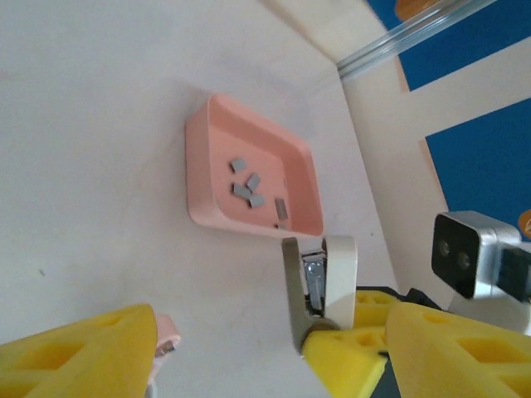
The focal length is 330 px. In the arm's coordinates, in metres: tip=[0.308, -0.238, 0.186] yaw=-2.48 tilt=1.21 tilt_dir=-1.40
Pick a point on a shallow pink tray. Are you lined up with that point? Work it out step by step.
Shallow pink tray: pixel (208, 166)
Where the gripper would land if lowered vertically: (44, 352)
Error right in the image ~ 0.069 m
Error up in the image ~ 0.148 m
Image right, in the arm's axes = (cos(yaw), sin(yaw)) = (cos(-2.48), sin(-2.48)) = (-0.789, -0.614)
Image up, in the arm's axes = (-sin(yaw), cos(yaw)) = (0.614, -0.789)
Move = error right * image right + error up * image up = 0.069 * (-0.789, -0.614) + 0.148 * (0.614, -0.789) = (0.036, -0.159) m
Goal = tip + move = (0.308, -0.238) + (0.036, -0.159) = (0.344, -0.397) m
Length of the move = sqrt(0.036**2 + (-0.159)**2) = 0.163 m
Lined up (within 0.02 m)? 0.163 >= 0.02, so no
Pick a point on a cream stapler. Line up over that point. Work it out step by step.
Cream stapler: pixel (340, 274)
Where the gripper would land if lowered vertically: (44, 352)
Error right in the image ~ 0.072 m
Error up in the image ~ 0.032 m
Image right, in the arm's axes = (cos(yaw), sin(yaw)) = (cos(-2.48), sin(-2.48)) = (-0.789, -0.614)
Image up, in the arm's axes = (-sin(yaw), cos(yaw)) = (0.614, -0.789)
Move = error right * image right + error up * image up = 0.072 * (-0.789, -0.614) + 0.032 * (0.614, -0.789) = (-0.037, -0.069) m
Goal = tip + move = (0.308, -0.238) + (-0.037, -0.069) = (0.271, -0.307) m
Length of the move = sqrt((-0.037)**2 + (-0.069)**2) = 0.078 m
Lined up to begin with (within 0.02 m)? 0.078 >= 0.02, so no
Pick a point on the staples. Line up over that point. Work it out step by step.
Staples: pixel (250, 189)
Where the gripper would land if lowered vertically: (44, 352)
Error right in the image ~ 0.157 m
Error up in the image ~ 0.178 m
Image right, in the arm's axes = (cos(yaw), sin(yaw)) = (cos(-2.48), sin(-2.48)) = (-0.789, -0.614)
Image up, in the arm's axes = (-sin(yaw), cos(yaw)) = (0.614, -0.789)
Move = error right * image right + error up * image up = 0.157 * (-0.789, -0.614) + 0.178 * (0.614, -0.789) = (-0.015, -0.237) m
Goal = tip + move = (0.308, -0.238) + (-0.015, -0.237) = (0.293, -0.475) m
Length of the move = sqrt((-0.015)**2 + (-0.237)**2) = 0.237 m
Lined up to begin with (within 0.02 m)? 0.237 >= 0.02, so no
